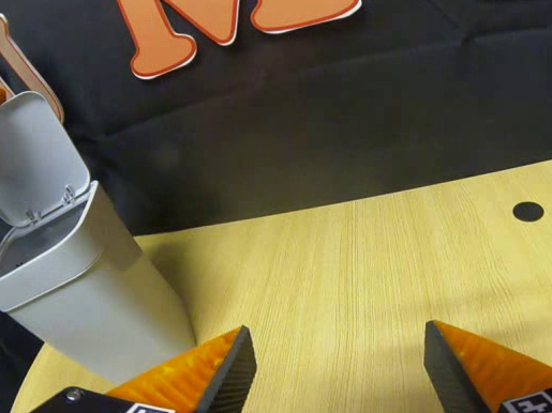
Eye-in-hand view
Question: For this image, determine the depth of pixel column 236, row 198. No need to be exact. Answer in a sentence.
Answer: Pixel column 236, row 198 sits 66cm from the camera.

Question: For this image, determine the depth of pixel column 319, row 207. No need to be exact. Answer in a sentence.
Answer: Pixel column 319, row 207 sits 65cm from the camera.

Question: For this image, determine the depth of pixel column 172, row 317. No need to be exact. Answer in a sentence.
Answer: Pixel column 172, row 317 sits 48cm from the camera.

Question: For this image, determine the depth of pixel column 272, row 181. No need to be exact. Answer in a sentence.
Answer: Pixel column 272, row 181 sits 61cm from the camera.

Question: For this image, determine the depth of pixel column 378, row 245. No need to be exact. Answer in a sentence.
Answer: Pixel column 378, row 245 sits 54cm from the camera.

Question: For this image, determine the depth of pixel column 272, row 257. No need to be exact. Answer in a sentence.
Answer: Pixel column 272, row 257 sits 60cm from the camera.

